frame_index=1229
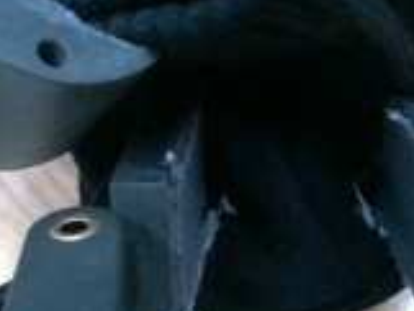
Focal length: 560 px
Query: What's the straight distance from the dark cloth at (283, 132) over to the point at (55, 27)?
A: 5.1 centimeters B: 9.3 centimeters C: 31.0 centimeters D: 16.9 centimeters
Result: A
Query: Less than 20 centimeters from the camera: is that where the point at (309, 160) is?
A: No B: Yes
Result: B
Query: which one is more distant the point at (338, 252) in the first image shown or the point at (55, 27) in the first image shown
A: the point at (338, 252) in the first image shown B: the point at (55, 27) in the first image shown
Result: A
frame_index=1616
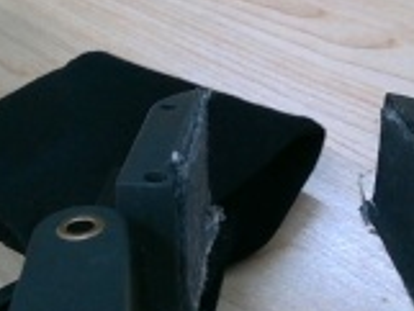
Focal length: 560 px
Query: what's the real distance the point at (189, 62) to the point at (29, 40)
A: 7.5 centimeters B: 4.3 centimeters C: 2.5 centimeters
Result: A
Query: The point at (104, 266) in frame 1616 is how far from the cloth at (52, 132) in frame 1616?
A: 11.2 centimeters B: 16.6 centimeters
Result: A
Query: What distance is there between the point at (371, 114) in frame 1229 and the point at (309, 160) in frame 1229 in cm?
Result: 1.3 centimeters
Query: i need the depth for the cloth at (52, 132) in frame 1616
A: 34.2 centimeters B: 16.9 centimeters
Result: B
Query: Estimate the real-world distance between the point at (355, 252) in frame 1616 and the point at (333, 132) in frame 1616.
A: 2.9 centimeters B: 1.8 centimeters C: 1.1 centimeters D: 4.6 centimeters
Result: D
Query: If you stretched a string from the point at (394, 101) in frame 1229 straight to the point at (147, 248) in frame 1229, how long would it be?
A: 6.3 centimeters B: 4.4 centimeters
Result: B
